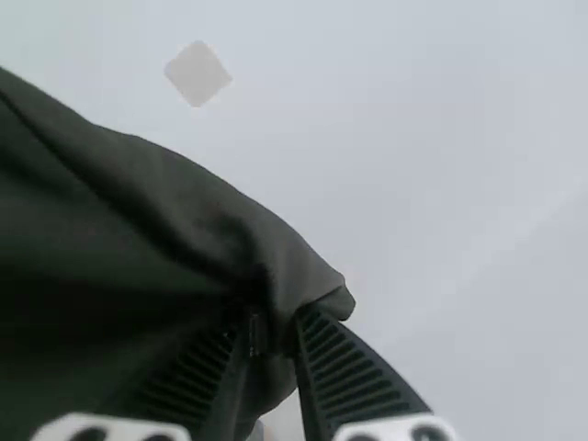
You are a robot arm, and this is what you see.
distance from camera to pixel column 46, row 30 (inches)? 18 inches
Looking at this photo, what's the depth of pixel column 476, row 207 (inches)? 22 inches
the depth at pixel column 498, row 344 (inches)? 24 inches
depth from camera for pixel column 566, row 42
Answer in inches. 20 inches
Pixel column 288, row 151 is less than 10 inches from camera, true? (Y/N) N
